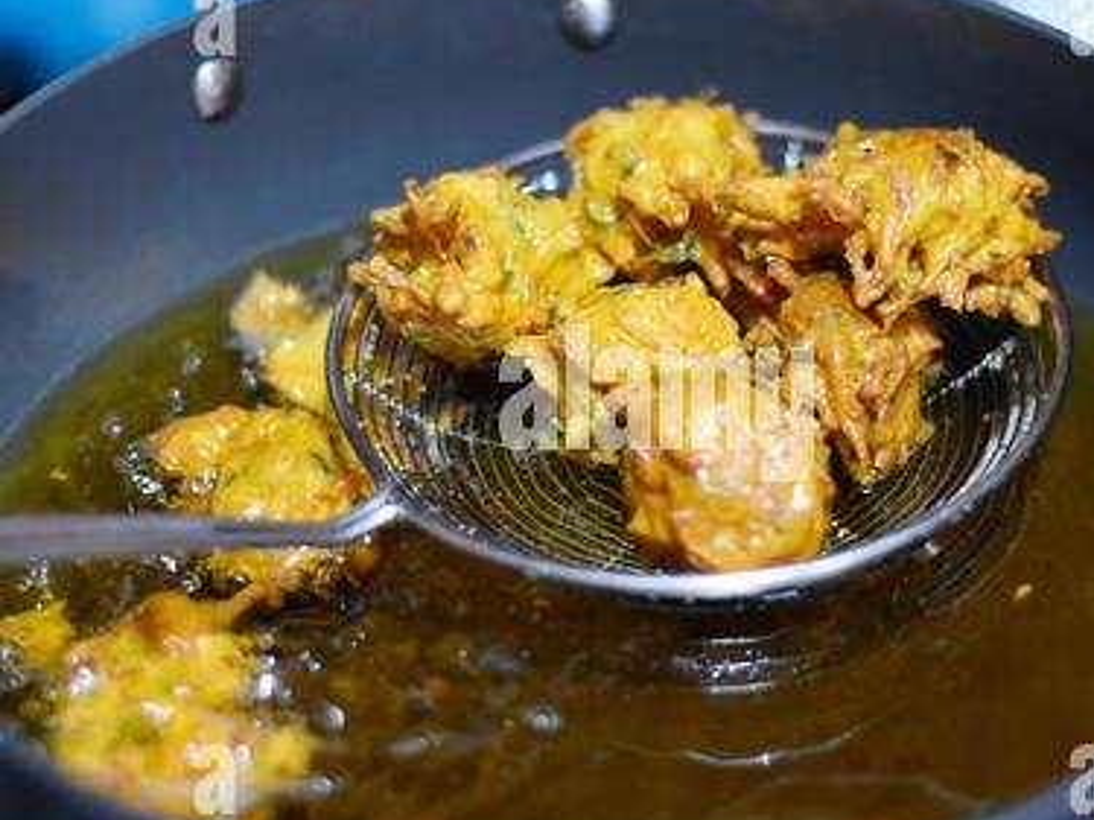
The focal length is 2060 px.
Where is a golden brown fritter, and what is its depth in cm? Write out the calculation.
Location: (899, 223)
Opposite edges: (719, 208), (1057, 237)
Size in pixels = √((1057 − 719)² + (237 − 208)²) = 339 px
True size ≈ 6.3 cm
Distance = focal length × true size / size in pixels = 2060 × 6.3 / 339 = 38.3 cm
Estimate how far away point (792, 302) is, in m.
0.39
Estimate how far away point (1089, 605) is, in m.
0.37
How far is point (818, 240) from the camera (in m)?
0.39
